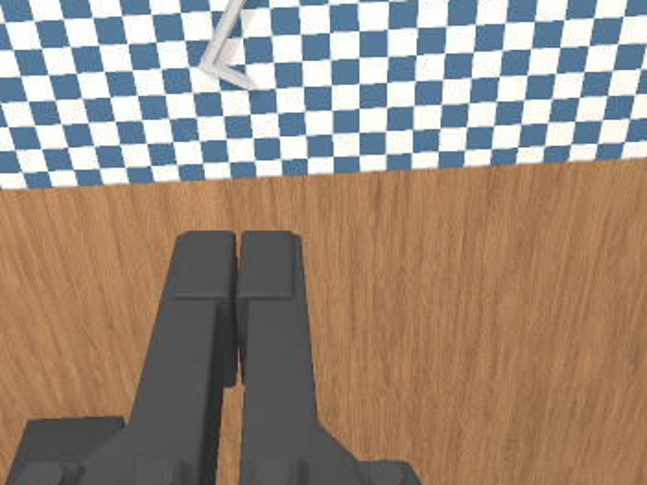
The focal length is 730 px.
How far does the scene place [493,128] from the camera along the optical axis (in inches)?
8.72

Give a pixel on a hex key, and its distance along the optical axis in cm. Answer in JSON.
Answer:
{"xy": [231, 19], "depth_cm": 19.3}

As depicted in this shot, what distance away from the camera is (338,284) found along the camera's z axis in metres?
1.187

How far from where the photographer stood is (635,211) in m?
1.118

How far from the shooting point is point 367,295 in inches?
47.41

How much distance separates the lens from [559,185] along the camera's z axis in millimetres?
1083

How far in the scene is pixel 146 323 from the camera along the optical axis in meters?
1.225
